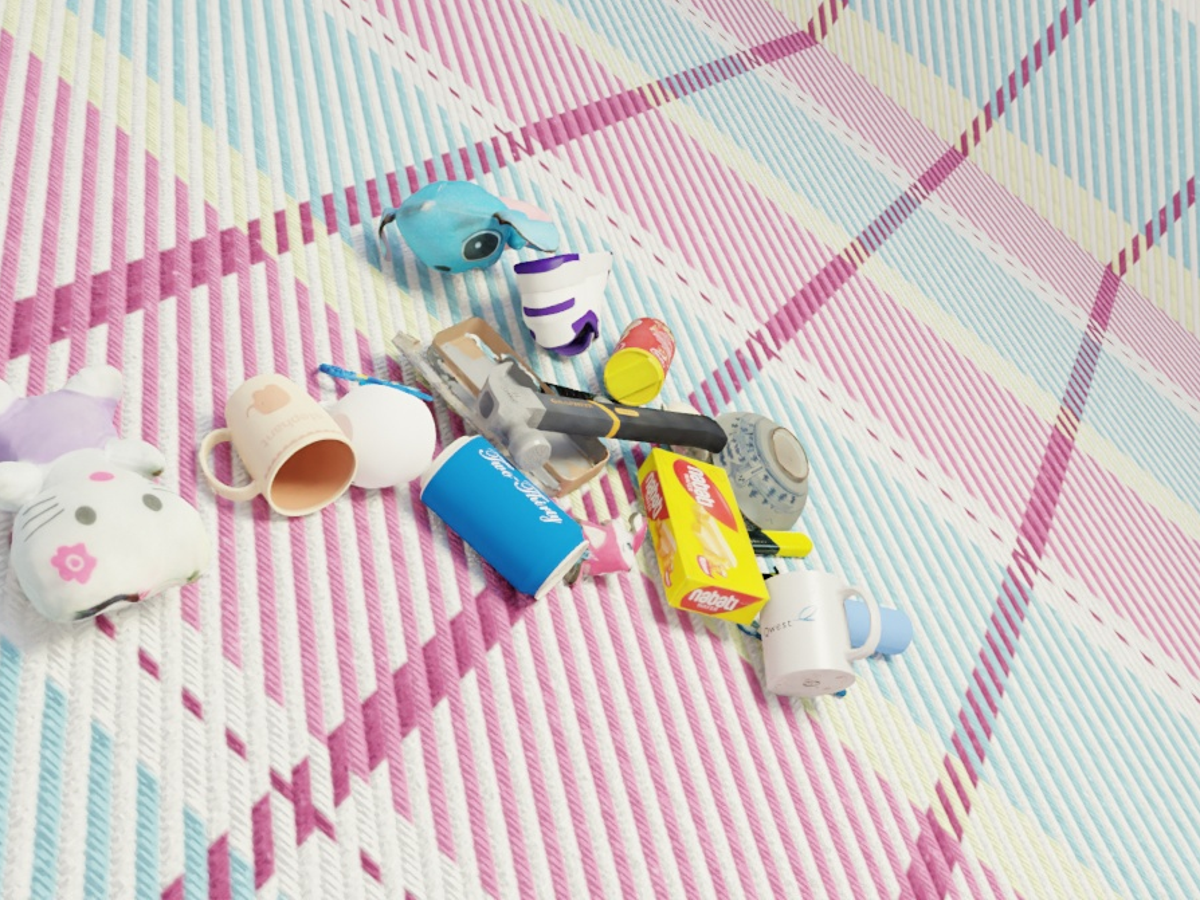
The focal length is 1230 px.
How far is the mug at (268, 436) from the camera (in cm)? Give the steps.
Opposite edges: (226, 404), (351, 482)
Physical size across the line of sight: about 12.2 cm
Apparent size = sqrt((351 - 226)^2 + (482 - 404)^2) = 147 px
Distance = focal length * physical size / apparent size = 1230 * 12.2 / 147 = 102.1 cm
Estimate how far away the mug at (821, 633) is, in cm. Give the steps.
Opposite edges: (818, 570), (818, 696)
Physical size across the line of sight: about 11.9 cm
Apparent size = 696 - 570 = 126 px
Distance = focal length * physical size / apparent size = 1230 * 11.9 / 126 = 116.2 cm
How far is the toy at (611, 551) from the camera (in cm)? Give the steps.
Opposite edges: (567, 581), (639, 512)
Physical size across the line of sight: about 9.3 cm
Apparent size = sqrt((639 - 567)^2 + (581 - 512)^2) = 100 px
Distance = focal length * physical size / apparent size = 1230 * 9.3 / 100 = 114.4 cm
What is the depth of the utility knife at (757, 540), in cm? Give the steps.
Opposite edges: (636, 534), (812, 545)
Physical size across the line of sight: about 18.6 cm
Apparent size = sqrt((812 - 636)^2 + (545 - 534)^2) = 176 px
Distance = focal length * physical size / apparent size = 1230 * 18.6 / 176 = 130.0 cm
